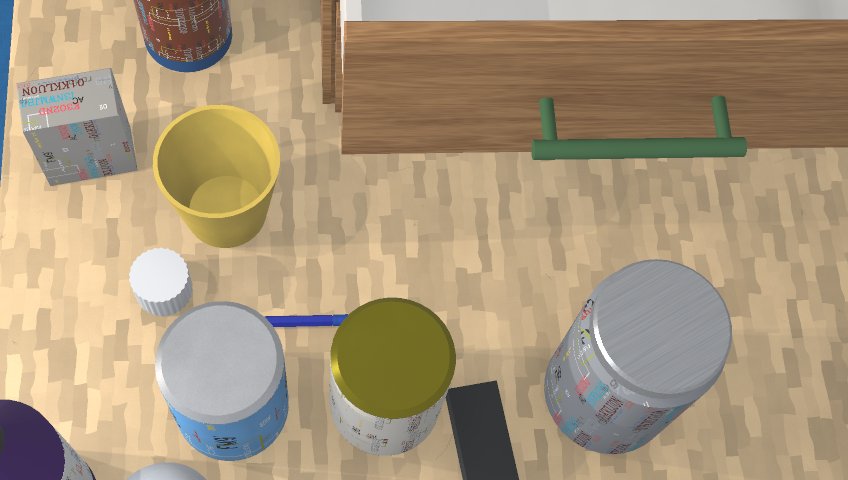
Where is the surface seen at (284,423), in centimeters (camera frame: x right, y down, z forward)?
(-9.1, 12.0, 77.8)

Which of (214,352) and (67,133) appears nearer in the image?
(214,352)

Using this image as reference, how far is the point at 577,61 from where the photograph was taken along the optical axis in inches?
24.29

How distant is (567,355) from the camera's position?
2.376ft

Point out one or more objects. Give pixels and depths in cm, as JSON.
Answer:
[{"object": "jar", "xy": [637, 356], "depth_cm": 66.3}, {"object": "cup", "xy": [218, 172], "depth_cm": 84.0}]

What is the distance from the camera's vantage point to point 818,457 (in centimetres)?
80.5

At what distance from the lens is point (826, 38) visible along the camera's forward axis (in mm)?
610

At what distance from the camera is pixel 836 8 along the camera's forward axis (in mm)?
743

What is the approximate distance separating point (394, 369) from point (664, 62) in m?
0.23

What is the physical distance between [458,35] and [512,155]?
28.8cm

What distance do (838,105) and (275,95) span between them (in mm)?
400

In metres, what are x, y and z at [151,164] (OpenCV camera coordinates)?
(-0.195, -0.054, 0.848)

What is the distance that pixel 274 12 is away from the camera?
0.90 m

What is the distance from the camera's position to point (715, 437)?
2.639ft

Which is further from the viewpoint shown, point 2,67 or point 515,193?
point 2,67

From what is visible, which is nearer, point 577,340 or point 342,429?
point 577,340

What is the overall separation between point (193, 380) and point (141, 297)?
0.12 meters

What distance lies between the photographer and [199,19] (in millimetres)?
820
